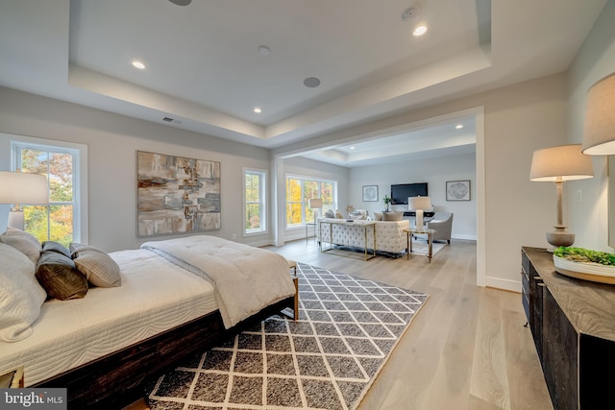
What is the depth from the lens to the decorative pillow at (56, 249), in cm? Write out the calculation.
Opposite edges: (41, 246), (69, 250)
Real size across the view ≈ 23.6 cm
Size in the image = √((69 - 41)² + (250 - 246)²) = 28 px
Focal length ≈ 220 px
Depth = focal length · real size / size in the image = 220 · 23.6 / 28 = 185.4 cm
